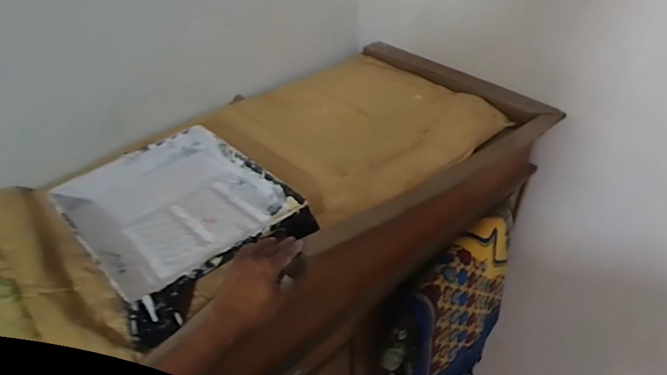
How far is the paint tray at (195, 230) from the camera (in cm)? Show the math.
Opposite edges: (128, 329), (317, 221)
Physical span ≈ 35.3 cm
Apparent span = √((317 - 128)² + (329 - 221)²) = 218 px
Focal length ≈ 490 px
Distance = focal length × physical span / apparent span = 490 × 35.3 / 218 = 79.3 cm
